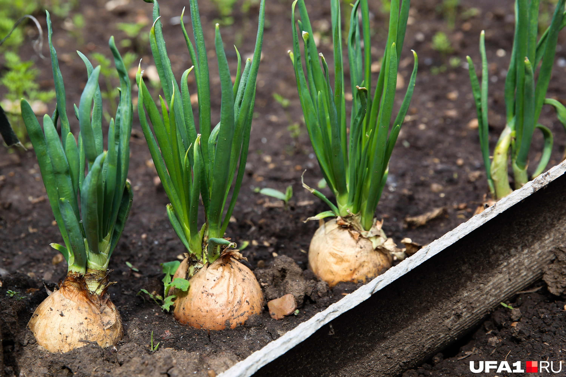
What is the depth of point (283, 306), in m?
0.936
